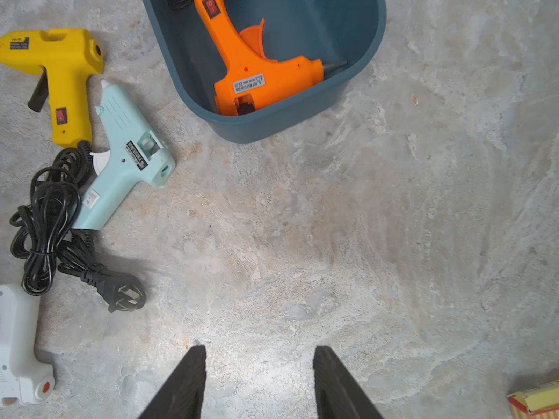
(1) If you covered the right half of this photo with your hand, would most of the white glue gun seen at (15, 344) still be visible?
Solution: yes
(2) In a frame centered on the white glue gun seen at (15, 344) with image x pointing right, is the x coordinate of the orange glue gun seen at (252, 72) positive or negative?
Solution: positive
